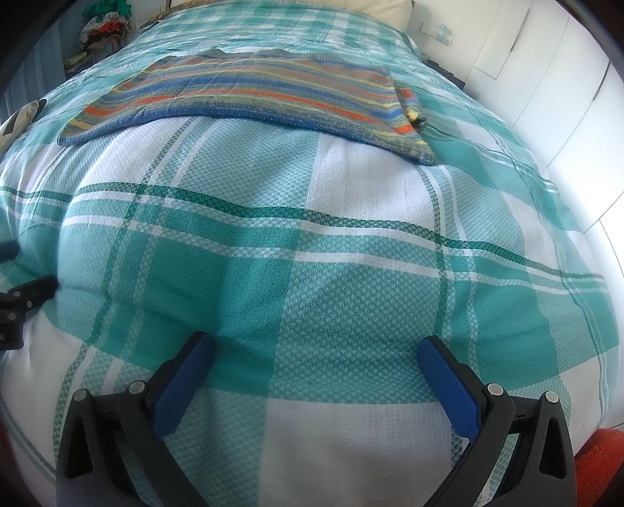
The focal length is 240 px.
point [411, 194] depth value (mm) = 131
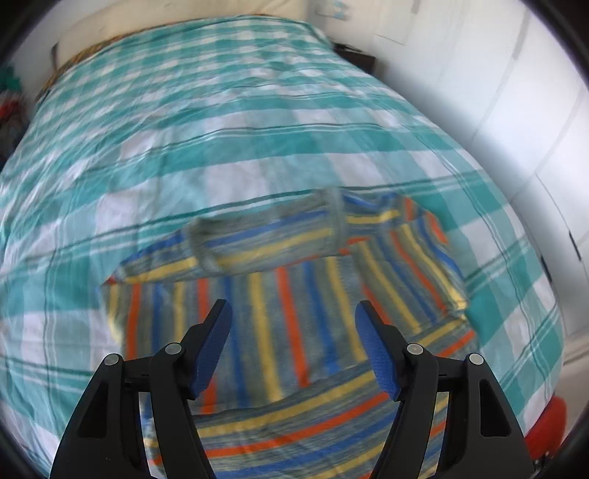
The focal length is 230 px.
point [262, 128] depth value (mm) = 359
